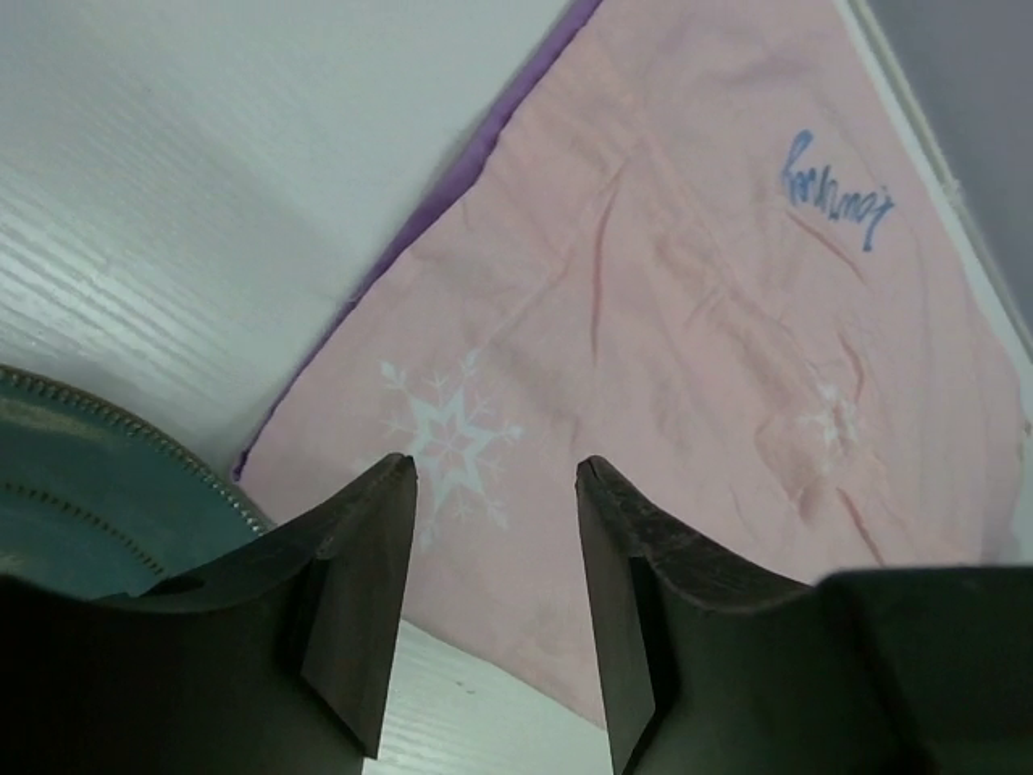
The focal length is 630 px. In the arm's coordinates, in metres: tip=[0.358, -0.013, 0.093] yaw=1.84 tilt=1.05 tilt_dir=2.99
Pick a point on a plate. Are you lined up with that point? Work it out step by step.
Plate: at (113, 509)
Going straight down, the gripper lands at: (370, 449)
Offset right in the picture ≈ -0.075 m
Offset up in the picture ≈ -0.012 m
Picture right, in the arm's axes = (cos(yaw), sin(yaw)) = (cos(1.84), sin(1.84)) = (-0.266, 0.964)
Picture up, in the arm's axes = (-sin(yaw), cos(yaw)) = (-0.964, -0.266)
Move = offset right · picture right + offset up · picture up = -0.075 · (-0.266, 0.964) + (-0.012) · (-0.964, -0.266) = (0.032, -0.069) m
Goal = tip + move = (0.358, -0.013) + (0.032, -0.069) = (0.390, -0.082) m
Length of the move = √(0.032² + (-0.069)²) = 0.076 m
Lined up (within 0.02 m)? 0.076 ≥ 0.02, so no
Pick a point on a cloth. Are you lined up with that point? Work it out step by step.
Cloth: at (694, 278)
Going straight down, the gripper lands at: (370, 449)
Offset right in the picture ≈ 0.164 m
Offset up in the picture ≈ 0.076 m
Picture right, in the arm's axes = (cos(yaw), sin(yaw)) = (cos(1.84), sin(1.84)) = (-0.266, 0.964)
Picture up, in the arm's axes = (-sin(yaw), cos(yaw)) = (-0.964, -0.266)
Move = offset right · picture right + offset up · picture up = 0.164 · (-0.266, 0.964) + 0.076 · (-0.964, -0.266) = (-0.117, 0.138) m
Goal = tip + move = (0.358, -0.013) + (-0.117, 0.138) = (0.241, 0.125) m
Length of the move = √((-0.117)² + 0.138²) = 0.181 m
Lined up (within 0.02 m)? 0.181 ≥ 0.02, so no
